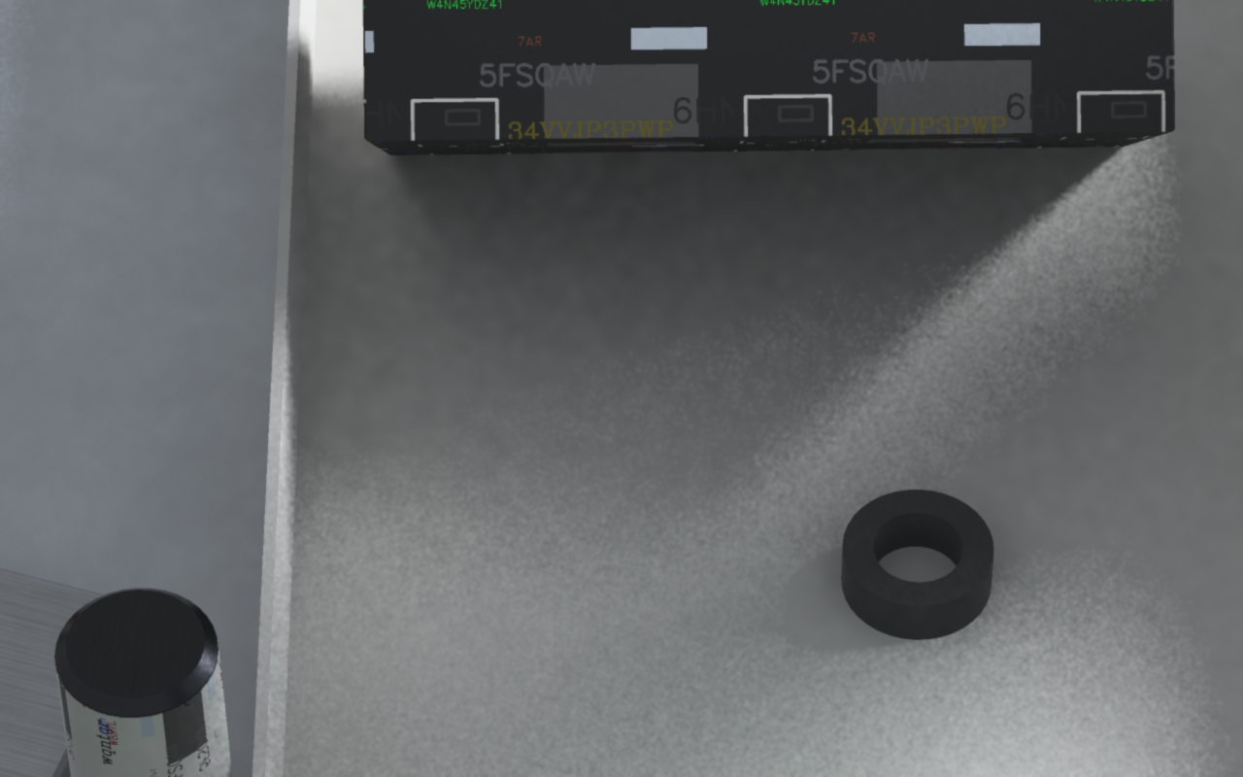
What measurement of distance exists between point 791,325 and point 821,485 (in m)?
0.078

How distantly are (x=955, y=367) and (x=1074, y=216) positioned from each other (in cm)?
9.1

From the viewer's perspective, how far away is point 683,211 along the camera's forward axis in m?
2.023

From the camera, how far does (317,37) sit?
2.086 metres

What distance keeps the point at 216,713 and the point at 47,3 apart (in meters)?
0.463

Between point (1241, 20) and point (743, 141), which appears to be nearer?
point (743, 141)

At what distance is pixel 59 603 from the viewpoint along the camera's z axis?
6.191 feet

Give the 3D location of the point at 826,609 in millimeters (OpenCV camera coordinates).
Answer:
(73, 79, 1894)

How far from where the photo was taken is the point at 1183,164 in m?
2.037

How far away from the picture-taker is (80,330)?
1.989 meters

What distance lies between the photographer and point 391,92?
1.856 m

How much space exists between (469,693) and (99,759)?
0.185 metres

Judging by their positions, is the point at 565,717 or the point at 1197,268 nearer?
the point at 565,717

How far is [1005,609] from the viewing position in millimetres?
1893

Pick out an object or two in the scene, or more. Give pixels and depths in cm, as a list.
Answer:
- box (764, 75): 185.6 cm

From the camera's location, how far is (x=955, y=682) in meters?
1.872

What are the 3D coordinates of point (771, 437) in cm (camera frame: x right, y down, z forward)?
(5.5, 1.8, 194.7)

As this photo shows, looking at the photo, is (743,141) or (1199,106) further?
(1199,106)
